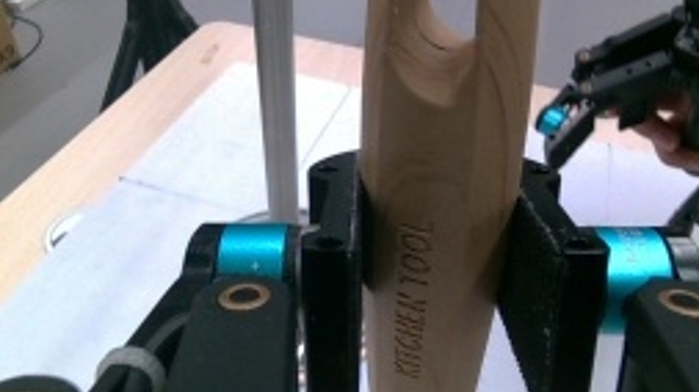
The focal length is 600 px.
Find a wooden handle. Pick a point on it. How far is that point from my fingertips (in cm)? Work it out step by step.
Where the fingertips would meet: pixel (422, 213), depth ≈ 11.4 cm
Wooden handle: pixel (446, 84), depth ≈ 8.4 cm
Forward = object depth - fingertip depth = 8.4 - 11.4 = -3.0 cm
Right of the fingertips ≈ 0.1 cm
Down from the fingertips ≈ -2.0 cm
Straight-line distance = √(forward² + right² + down²) = √((-3.0)² + 0.1² + (-2.0)²) = 3.6 cm
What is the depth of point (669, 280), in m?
0.07
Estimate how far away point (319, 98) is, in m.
0.58
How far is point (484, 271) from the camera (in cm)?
9.5
